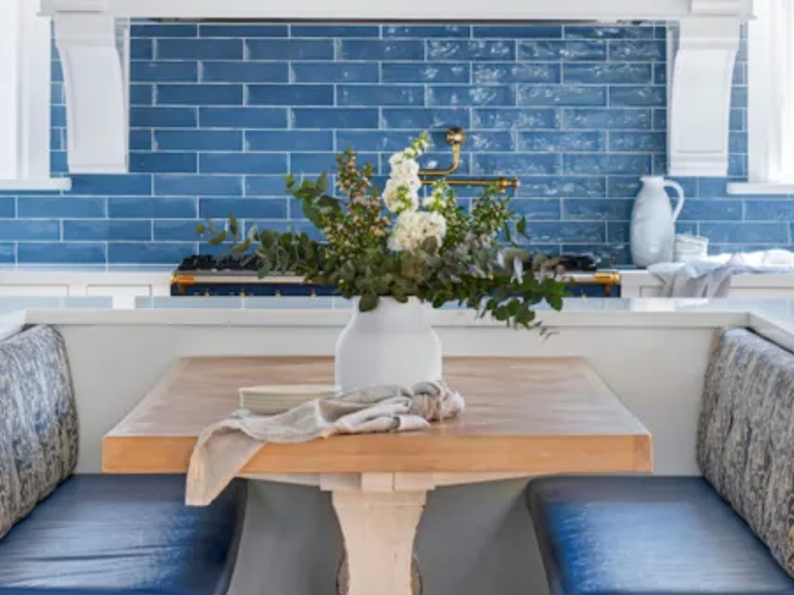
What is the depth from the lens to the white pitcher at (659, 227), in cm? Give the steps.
Opposite edges: (662, 176), (645, 268)
Actual size parallel to the image plane ~ 31.0 cm
Size in pixels = sqrt((662 - 645)**2 + (268 - 176)**2) = 94 px
Focal length ~ 1720 px
Distance from the camera = focal length * actual size / size in pixels = 1720 * 31.0 / 94 = 567.2 cm
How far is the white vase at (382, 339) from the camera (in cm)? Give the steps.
Opposite edges: (334, 353), (442, 353)
Actual size parallel to the image plane ~ 20.1 cm
Size in pixels = 442 - 334 = 108 px
Distance from the camera = focal length * actual size / size in pixels = 1720 * 20.1 / 108 = 320.1 cm
